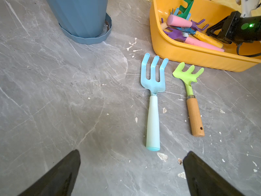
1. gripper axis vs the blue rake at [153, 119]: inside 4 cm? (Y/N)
N.
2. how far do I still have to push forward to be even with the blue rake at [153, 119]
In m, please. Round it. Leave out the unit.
0.11
